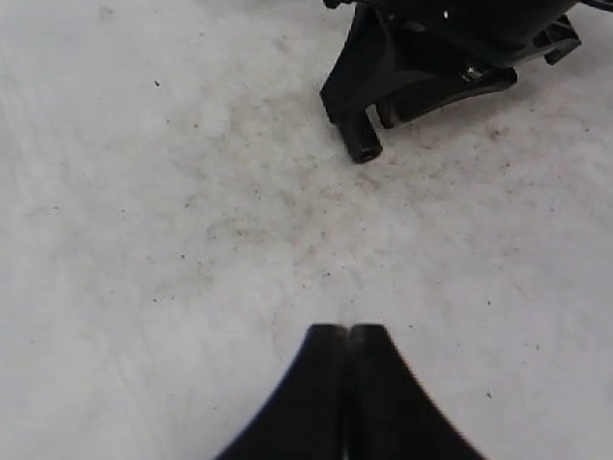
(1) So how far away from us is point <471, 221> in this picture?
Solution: approximately 36 cm
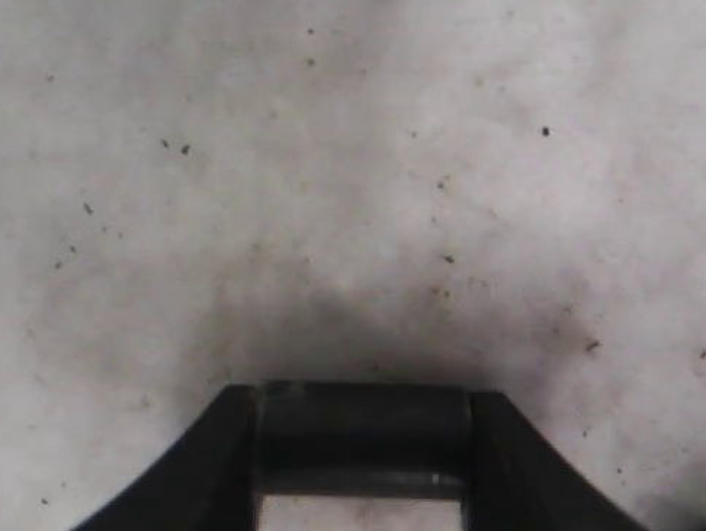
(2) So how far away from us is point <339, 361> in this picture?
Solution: approximately 12 cm
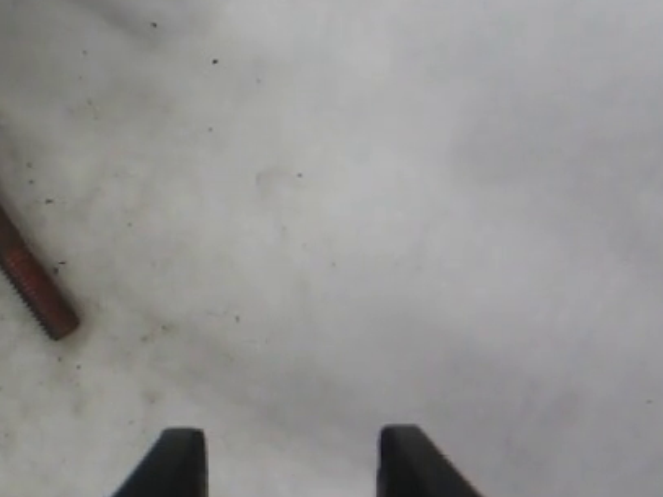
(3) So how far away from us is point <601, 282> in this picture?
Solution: approximately 23 cm
